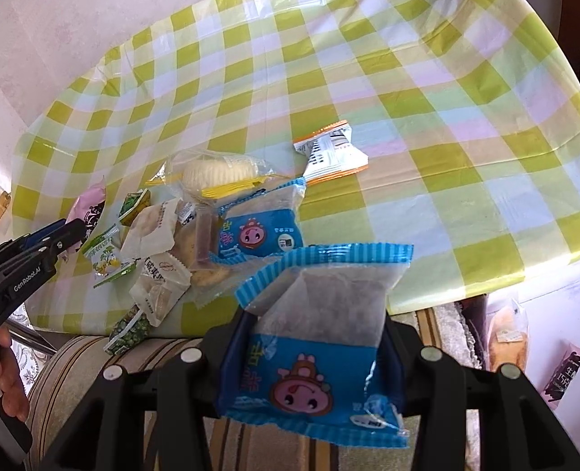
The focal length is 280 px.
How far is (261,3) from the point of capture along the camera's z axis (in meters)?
0.433

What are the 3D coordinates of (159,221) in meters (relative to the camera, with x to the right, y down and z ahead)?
(-0.120, -0.012, 0.235)

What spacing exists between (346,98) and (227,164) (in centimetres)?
19.4

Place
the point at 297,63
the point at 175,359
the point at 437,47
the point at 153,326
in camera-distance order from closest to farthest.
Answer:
the point at 175,359 < the point at 153,326 < the point at 437,47 < the point at 297,63

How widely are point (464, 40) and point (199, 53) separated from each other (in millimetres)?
499

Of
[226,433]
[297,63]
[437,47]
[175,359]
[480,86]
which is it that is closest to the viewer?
[175,359]

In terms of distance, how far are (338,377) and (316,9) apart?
0.617 metres

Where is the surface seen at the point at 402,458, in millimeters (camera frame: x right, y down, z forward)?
(49, 103, 89)

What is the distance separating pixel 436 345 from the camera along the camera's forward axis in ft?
0.499

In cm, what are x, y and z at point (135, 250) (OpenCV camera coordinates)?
(-14.0, 1.3, 22.4)

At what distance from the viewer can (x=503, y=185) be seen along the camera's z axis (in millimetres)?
192

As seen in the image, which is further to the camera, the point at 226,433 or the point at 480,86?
the point at 480,86

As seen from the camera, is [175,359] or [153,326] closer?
[175,359]

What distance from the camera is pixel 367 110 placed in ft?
0.958

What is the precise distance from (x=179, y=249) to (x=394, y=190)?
0.195 meters

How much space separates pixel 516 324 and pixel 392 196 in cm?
19.4

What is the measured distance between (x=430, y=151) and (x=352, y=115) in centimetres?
10.3

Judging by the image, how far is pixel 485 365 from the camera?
149 millimetres

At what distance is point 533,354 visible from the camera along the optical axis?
0.210 metres

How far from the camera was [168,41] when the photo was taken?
1.551ft

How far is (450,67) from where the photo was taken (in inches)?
11.00

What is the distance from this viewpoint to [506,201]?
0.605 ft

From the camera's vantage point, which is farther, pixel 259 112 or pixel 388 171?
pixel 259 112
